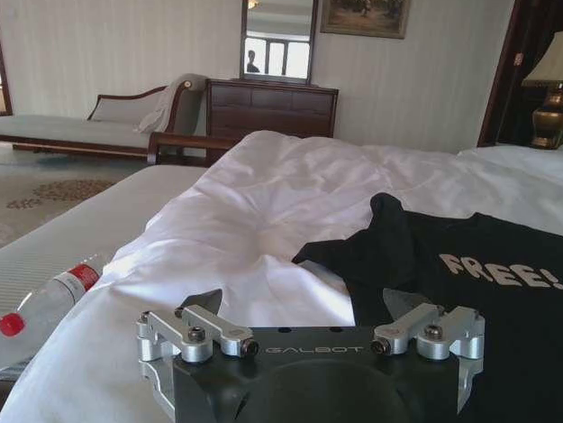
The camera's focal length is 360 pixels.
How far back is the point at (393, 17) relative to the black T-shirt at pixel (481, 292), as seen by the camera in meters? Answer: 2.87
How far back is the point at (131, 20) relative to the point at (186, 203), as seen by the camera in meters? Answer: 2.82
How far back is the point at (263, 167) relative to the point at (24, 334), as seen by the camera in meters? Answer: 0.49
